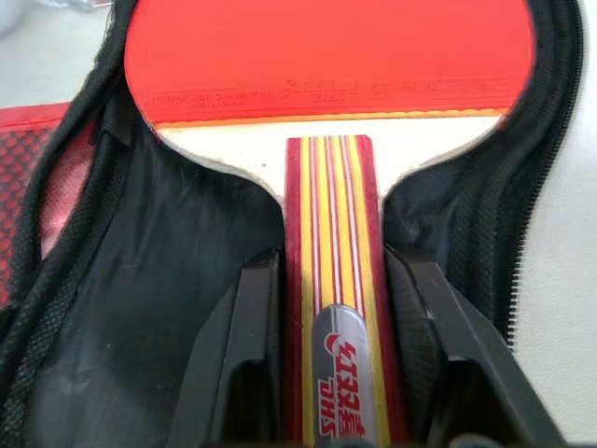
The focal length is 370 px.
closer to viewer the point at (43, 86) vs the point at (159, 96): The point at (159, 96).
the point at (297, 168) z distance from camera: 102mm.
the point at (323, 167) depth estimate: 101mm.
